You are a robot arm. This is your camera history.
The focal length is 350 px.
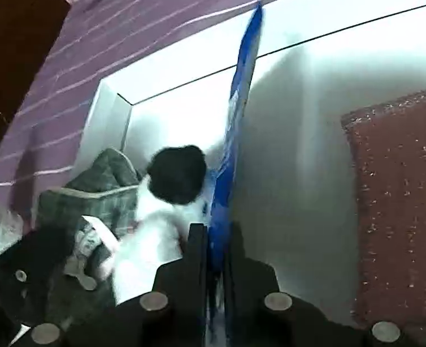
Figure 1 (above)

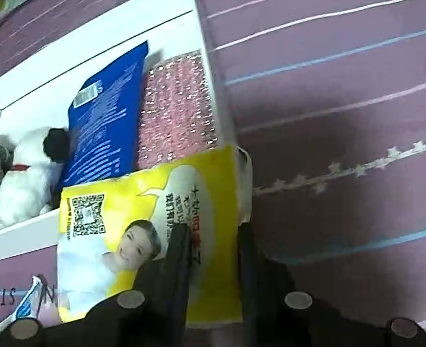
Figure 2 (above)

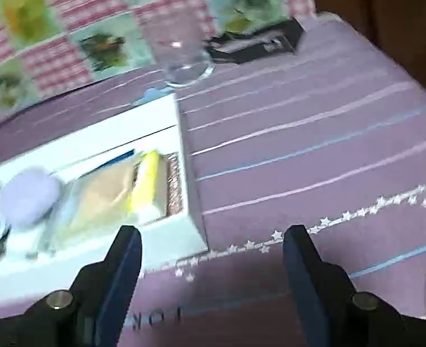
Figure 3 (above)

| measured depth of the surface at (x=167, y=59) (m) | 0.444 |
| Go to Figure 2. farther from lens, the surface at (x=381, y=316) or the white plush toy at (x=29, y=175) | white plush toy at (x=29, y=175) |
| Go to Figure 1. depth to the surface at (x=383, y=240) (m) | 0.125 |
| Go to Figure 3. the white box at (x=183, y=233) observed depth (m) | 0.226 |
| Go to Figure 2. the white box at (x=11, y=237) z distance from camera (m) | 0.210 |
